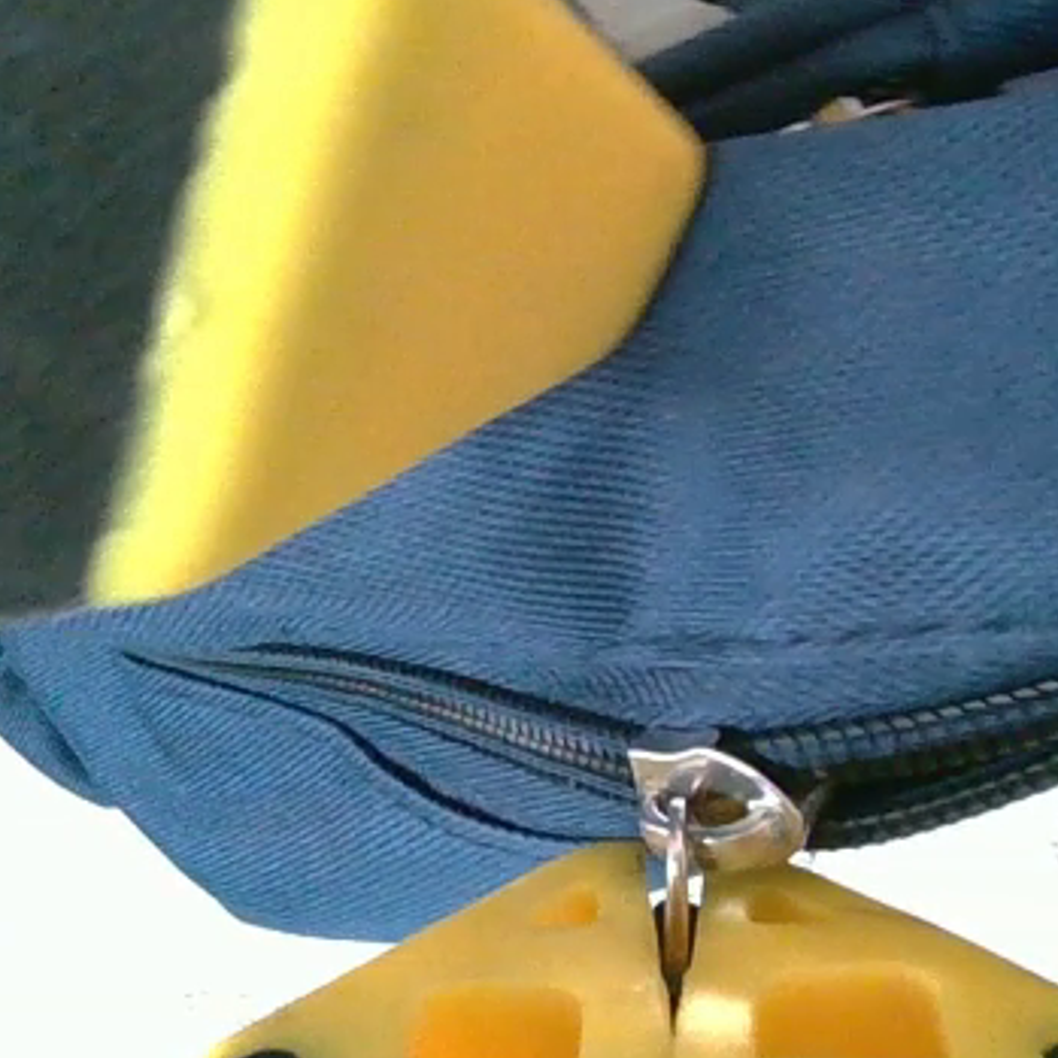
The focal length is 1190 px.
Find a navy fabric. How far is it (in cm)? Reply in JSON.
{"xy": [998, 392], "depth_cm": 7.3}
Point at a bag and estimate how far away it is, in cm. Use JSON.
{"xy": [1053, 416], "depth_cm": 7.3}
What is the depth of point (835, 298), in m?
0.075
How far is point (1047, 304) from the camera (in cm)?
7.2
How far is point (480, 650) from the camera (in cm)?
9.6
